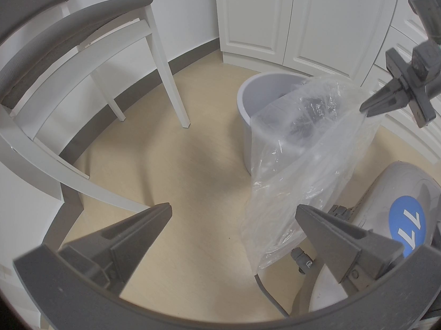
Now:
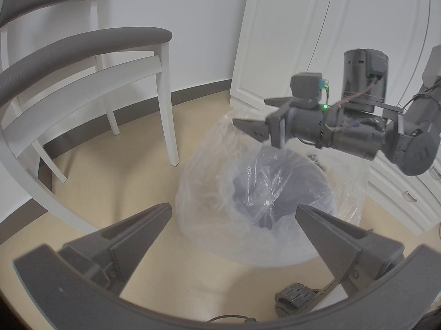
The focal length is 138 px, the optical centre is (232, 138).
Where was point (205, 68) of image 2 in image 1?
[189, 33]
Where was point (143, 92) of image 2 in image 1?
[137, 71]
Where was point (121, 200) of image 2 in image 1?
[146, 173]
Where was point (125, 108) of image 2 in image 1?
[124, 92]
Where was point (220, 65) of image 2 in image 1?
[203, 26]
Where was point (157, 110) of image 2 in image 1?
[156, 84]
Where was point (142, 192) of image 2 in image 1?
[164, 159]
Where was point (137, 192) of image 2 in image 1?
[159, 161]
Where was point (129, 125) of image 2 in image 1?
[133, 108]
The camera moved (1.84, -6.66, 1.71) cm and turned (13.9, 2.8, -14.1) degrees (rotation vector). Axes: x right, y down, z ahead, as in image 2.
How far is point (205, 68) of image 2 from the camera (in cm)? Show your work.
Match in image 1: (189, 33)
Lens distortion: too large to triangulate
Depth ≈ 85.1 cm
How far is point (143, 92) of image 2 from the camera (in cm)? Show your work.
Match in image 1: (137, 71)
Lens distortion: too large to triangulate
Depth ≈ 62.2 cm
